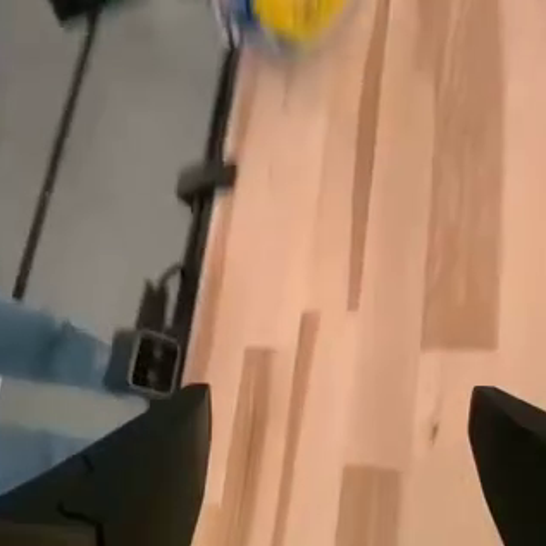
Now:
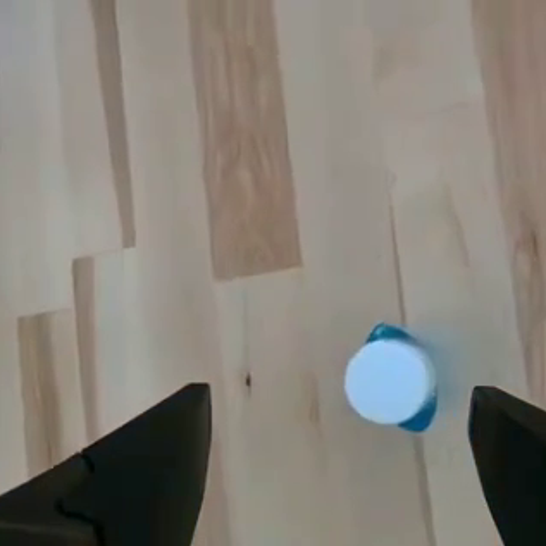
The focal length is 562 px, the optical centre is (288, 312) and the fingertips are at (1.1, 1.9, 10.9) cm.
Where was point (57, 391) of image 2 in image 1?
[267, 412]
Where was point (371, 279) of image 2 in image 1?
out of view
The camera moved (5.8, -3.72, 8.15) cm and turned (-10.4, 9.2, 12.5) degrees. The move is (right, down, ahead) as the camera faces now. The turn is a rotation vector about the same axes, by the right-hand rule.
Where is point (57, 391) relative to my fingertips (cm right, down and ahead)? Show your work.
Match in image 1: (267, 412)
Lens distortion: small
With the camera's turn undone = (267, 412) rotated by (10.4, -9.2, -12.5) degrees = (188, 322)
Parallax in x = 188 − 57 = 131 px
Pixels from centre = 188 − 288 = -100 px
Depth = (focal length × move right − pixels from centre × move ahead) ÷ parallax = (562 × 5.8 − (-100) × 8.15) ÷ 131 = (3259.6 − (-815)) ÷ 131 = 4074.6 ÷ 131 = 31.1 cm
Right of the camera = (x − centre x) × depth ÷ focal length = (57 − 288) × 31.1 ÷ 562 = -12.8 cm
Down from the camera = (y − centre y) × depth ÷ focal length = (391 − 312) × 31.1 ÷ 562 = 4.4 cm
From the fingertips = (right, down, depth) − fingertips = (-12.8, 4.4, 31.1) − (1.1, 1.9, 10.9) = (-13.9, 2.5, 20.2) cm
Is that point where the fingertips would close? no
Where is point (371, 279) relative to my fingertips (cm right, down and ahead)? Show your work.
Match in image 1: out of view, so can't triangulate
Depth by eye ≈ 24.5 cm
Right of the camera = (x − centre x) × depth ÷ focal length = (371 − 288) × 24.5 ÷ 562 = 3.6 cm
Down from the camera = (y − centre y) × depth ÷ focal length = (279 − 312) × 24.5 ÷ 562 = -1.4 cm
From the fingertips = (right, down, depth) − fingertips = (3.6, -1.4, 24.5) − (1.1, 1.9, 10.9) = (2.5, -3.3, 13.6) cm
Is that point where the fingertips would close? no
